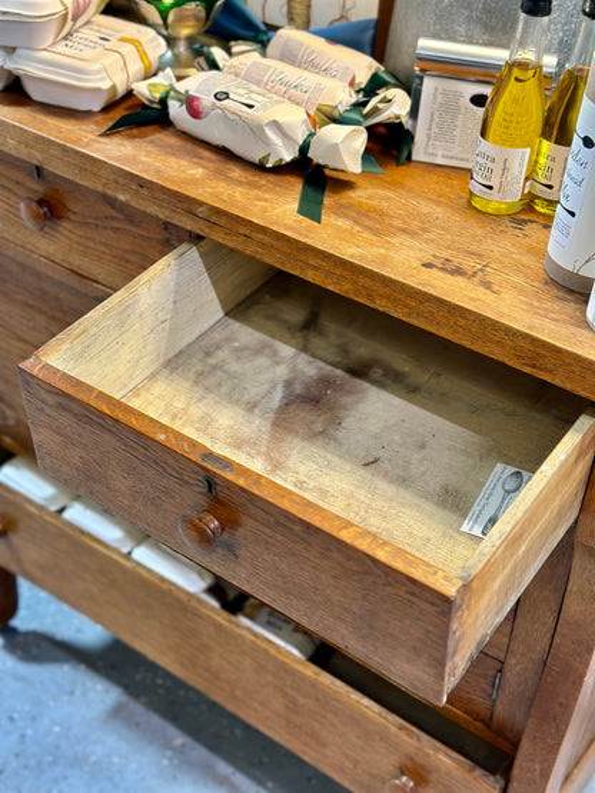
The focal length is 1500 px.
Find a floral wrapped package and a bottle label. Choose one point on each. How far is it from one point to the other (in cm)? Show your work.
Floral wrapped package: pixel (253, 120), depth ≈ 150.6 cm
Bottle label: pixel (499, 172), depth ≈ 145.7 cm
Offset in the image plane ≈ 24.7 cm
Depth offset = 150.6 − 145.7 = 4.9 cm
Distance = √(offset in the image plane² + depth offset²) = √(24.7² + 4.9²) = 25.2 cm
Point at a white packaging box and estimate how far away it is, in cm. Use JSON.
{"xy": [89, 63], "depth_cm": 158.7}
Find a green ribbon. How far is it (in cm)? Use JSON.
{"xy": [142, 117], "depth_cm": 159.8}
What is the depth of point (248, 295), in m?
1.67
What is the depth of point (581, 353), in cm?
132.8
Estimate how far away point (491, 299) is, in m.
1.39
